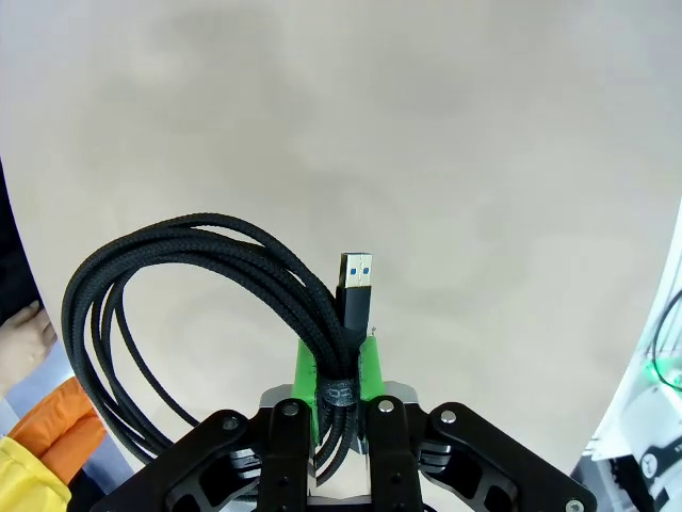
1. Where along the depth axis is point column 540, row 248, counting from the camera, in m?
0.241 meters
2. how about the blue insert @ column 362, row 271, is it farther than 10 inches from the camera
No
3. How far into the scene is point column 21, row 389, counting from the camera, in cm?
166.1 centimeters
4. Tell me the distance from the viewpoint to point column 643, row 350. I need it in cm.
43.2 centimeters
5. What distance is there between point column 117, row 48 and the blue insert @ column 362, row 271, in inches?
9.5 inches
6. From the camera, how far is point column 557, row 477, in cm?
7.3 centimeters
